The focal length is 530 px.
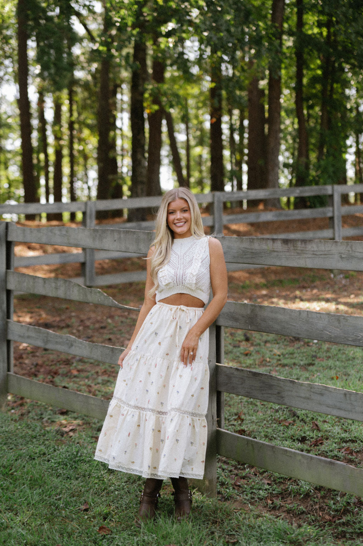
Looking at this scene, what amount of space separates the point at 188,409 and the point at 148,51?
17.5 metres

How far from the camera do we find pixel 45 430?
4.50 meters

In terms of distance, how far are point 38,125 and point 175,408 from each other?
24.7 meters

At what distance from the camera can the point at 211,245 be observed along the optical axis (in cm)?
325

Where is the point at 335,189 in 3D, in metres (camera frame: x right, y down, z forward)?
(3.11, -1.68, 10.64)

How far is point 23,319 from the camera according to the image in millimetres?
8172

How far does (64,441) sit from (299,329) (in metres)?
2.29

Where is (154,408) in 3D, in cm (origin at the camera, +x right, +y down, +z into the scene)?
(-16, 81, 313)

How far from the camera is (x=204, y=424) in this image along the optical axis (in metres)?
3.13

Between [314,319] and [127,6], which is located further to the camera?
[127,6]

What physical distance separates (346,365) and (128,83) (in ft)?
63.0

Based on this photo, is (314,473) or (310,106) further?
(310,106)

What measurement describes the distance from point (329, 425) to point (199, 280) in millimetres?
1908

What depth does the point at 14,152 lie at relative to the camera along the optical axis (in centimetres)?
3053

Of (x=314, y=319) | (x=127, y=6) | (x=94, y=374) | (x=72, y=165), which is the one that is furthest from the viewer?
(x=72, y=165)

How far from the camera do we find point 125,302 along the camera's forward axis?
875 centimetres

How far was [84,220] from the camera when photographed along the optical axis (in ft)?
28.0

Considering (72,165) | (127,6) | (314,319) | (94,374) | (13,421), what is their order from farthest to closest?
(72,165) → (127,6) → (94,374) → (13,421) → (314,319)

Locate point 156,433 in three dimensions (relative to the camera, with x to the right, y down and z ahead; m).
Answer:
(-0.15, 0.95, 3.11)

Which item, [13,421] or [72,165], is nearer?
[13,421]

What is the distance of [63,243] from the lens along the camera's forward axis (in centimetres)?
464

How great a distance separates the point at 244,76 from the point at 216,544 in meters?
11.5

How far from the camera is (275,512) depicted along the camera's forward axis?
10.7 ft
